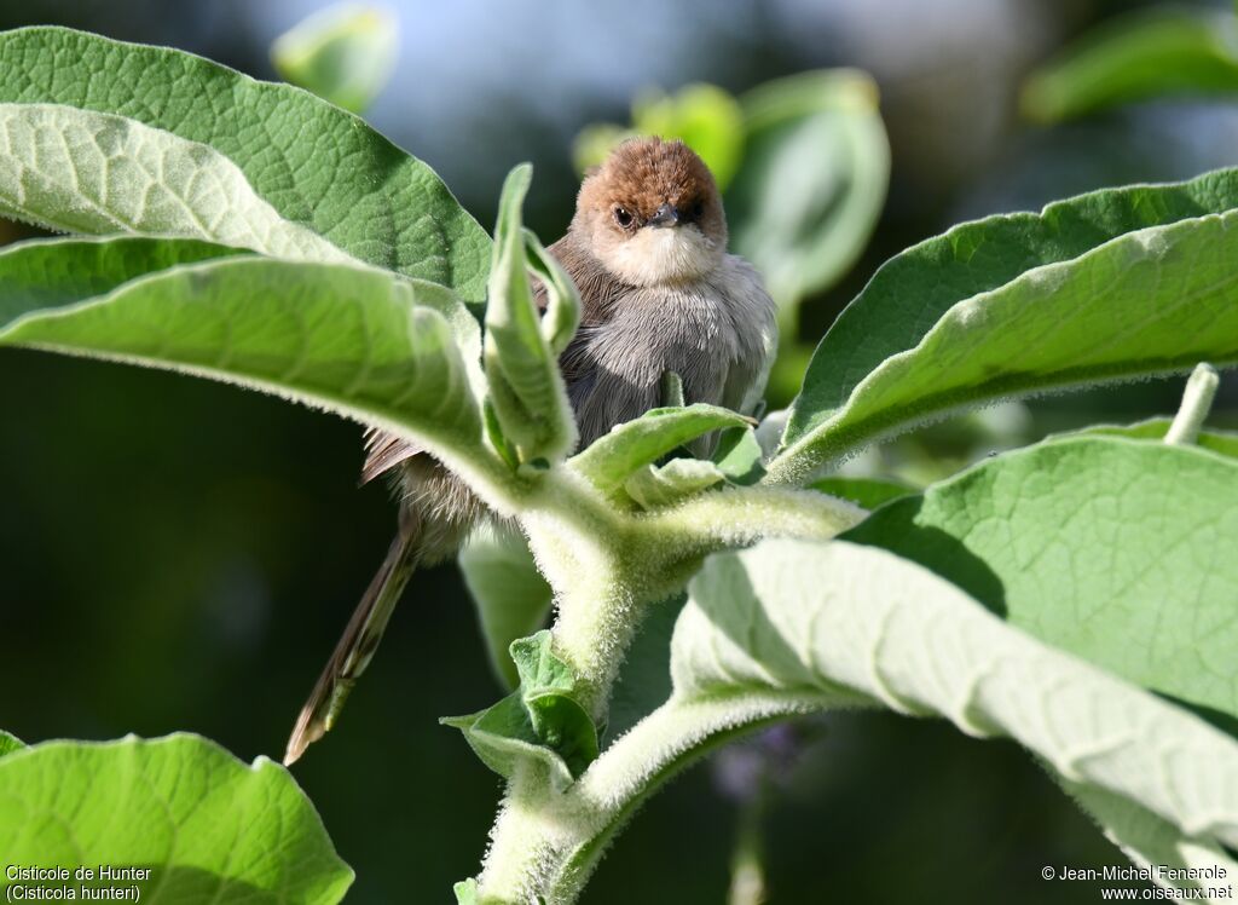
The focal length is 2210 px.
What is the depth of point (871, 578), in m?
0.186
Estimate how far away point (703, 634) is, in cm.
19.8
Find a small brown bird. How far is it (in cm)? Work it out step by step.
Position in the image: (606, 361)
Edge pixels: (284, 757), (719, 197)
Apparent size = sqrt((719 - 284)**2 + (757 - 197)**2) = 709 px
Real size ~ 10.5 cm
Depth = focal length * real size / apparent size = 2210 * 10.5 / 709 = 32.7 cm
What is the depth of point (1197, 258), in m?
0.210
